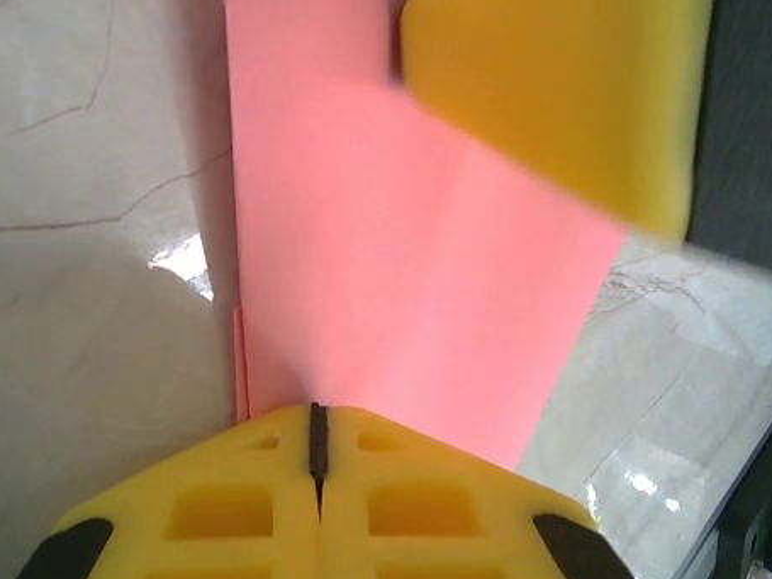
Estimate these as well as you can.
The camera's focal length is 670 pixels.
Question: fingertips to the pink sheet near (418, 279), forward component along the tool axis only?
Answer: 2.0 cm.

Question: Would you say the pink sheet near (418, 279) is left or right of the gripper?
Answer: Right.

